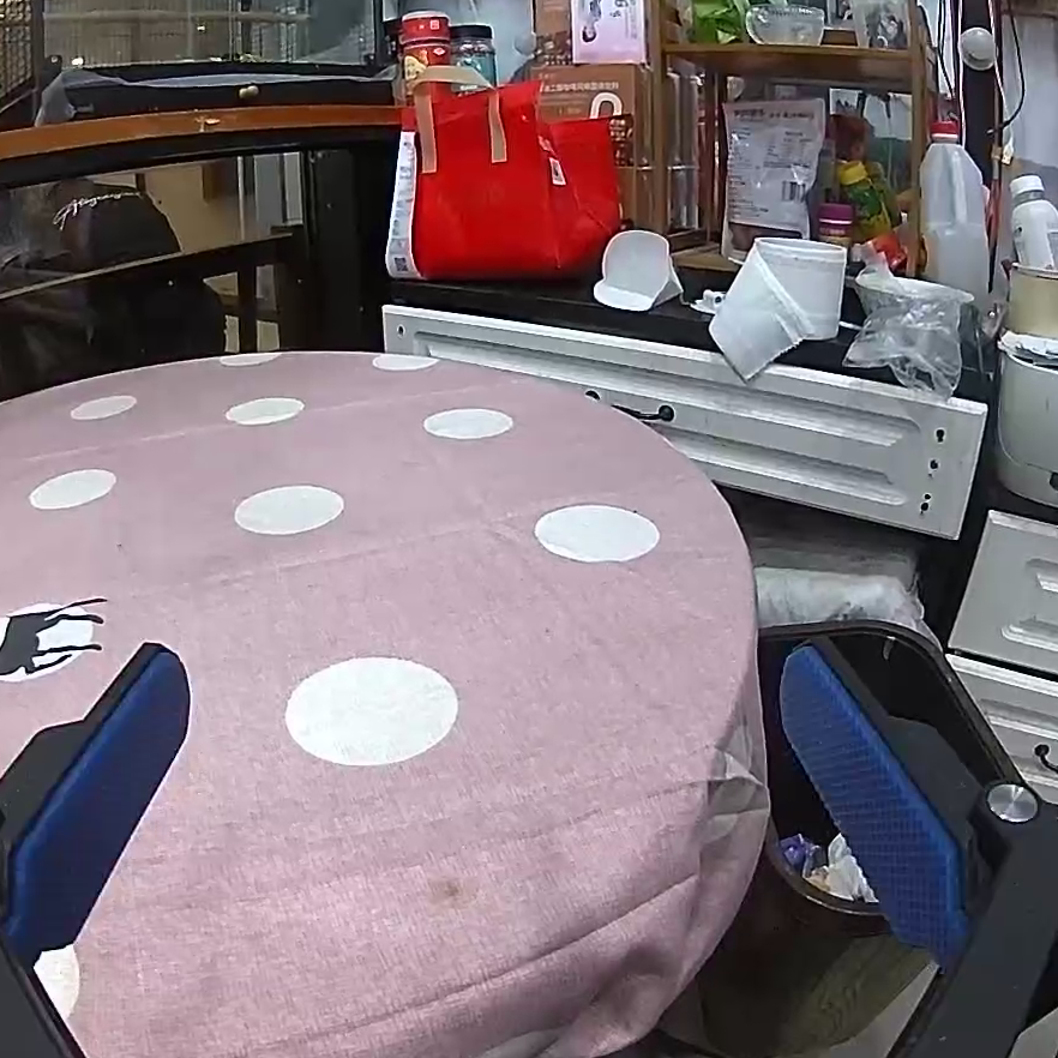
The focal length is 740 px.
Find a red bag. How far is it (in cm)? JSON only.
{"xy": [496, 191], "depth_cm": 91.7}
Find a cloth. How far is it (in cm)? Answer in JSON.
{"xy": [456, 824], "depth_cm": 23.5}
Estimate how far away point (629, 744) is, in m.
0.27
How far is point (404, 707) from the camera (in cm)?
29.4
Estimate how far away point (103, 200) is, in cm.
164.3
